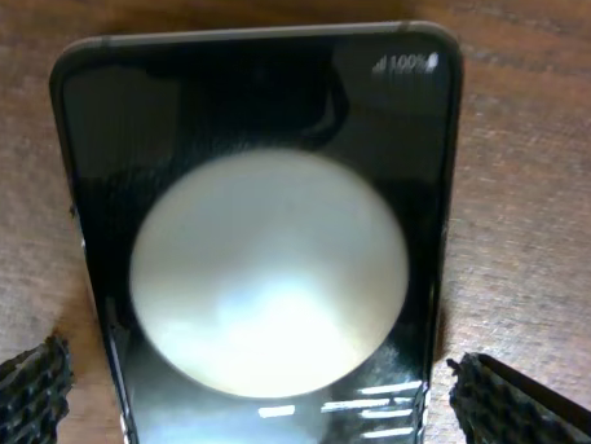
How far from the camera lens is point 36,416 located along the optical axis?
0.264 feet

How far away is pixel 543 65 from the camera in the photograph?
86 mm

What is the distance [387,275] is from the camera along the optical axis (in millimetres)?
89

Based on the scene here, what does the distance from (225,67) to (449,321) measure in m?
0.077

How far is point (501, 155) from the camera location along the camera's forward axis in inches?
3.57

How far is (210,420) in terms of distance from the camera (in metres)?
0.098

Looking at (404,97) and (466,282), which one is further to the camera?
(466,282)

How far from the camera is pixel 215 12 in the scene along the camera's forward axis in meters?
0.075

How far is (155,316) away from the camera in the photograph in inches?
3.38

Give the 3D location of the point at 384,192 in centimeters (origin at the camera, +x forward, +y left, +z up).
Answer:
(8.4, -1.7, 0.6)

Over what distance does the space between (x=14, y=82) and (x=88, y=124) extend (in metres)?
0.017

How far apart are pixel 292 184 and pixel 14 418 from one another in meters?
0.068

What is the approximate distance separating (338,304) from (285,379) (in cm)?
2.2

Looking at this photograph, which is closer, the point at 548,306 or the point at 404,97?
the point at 404,97

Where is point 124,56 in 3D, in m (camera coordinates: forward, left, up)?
(0.070, 0.029, 0.028)

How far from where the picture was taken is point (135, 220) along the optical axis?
80mm

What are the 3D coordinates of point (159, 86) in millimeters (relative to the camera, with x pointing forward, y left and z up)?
(72, 24, 24)

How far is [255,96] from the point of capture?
7.5 centimetres

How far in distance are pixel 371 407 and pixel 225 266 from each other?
2.07 inches

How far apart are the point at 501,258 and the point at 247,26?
0.075 meters

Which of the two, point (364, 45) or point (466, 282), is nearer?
point (364, 45)
